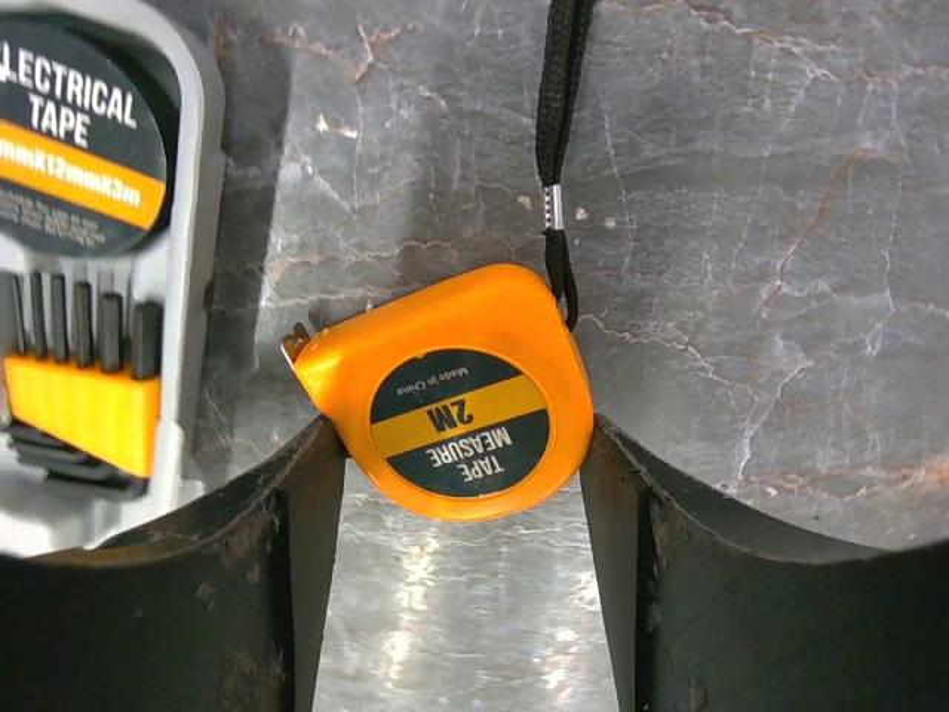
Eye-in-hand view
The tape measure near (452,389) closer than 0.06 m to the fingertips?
yes
